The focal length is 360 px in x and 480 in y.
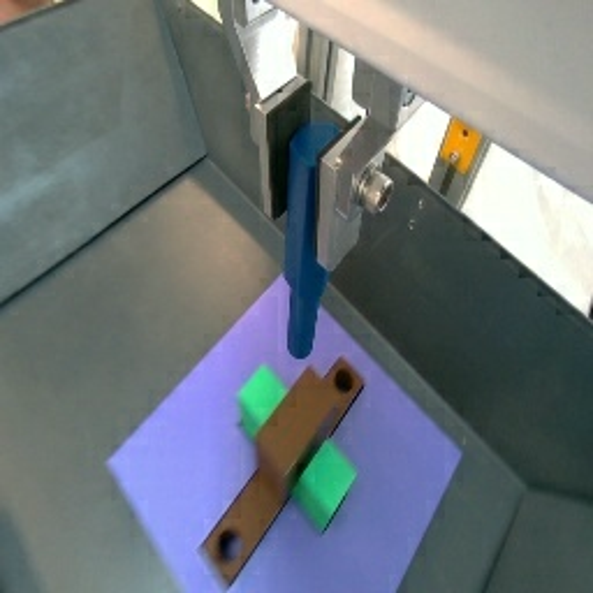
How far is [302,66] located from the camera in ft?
1.553

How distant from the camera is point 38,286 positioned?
451mm

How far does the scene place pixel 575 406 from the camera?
0.327 m

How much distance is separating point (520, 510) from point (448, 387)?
0.111m

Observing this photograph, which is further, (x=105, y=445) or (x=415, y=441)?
(x=105, y=445)

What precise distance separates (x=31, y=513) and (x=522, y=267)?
1.608 ft

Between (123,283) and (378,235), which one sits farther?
(123,283)

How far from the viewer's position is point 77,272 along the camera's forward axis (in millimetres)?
463

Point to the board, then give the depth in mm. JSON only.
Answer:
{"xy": [385, 520], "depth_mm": 309}

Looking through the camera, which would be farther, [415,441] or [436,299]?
[436,299]

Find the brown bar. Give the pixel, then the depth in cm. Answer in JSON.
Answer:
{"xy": [281, 455], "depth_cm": 25.0}

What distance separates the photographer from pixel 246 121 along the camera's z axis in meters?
0.489

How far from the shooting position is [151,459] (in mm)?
319

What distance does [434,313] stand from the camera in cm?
39.7

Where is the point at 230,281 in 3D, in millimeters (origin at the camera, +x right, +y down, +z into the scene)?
(-78, -14, 472)

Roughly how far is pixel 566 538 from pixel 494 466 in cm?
7.5

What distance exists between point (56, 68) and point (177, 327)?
0.977 ft

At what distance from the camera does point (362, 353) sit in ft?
1.241

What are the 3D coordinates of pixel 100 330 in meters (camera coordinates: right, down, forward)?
(-0.227, 0.030, 0.430)
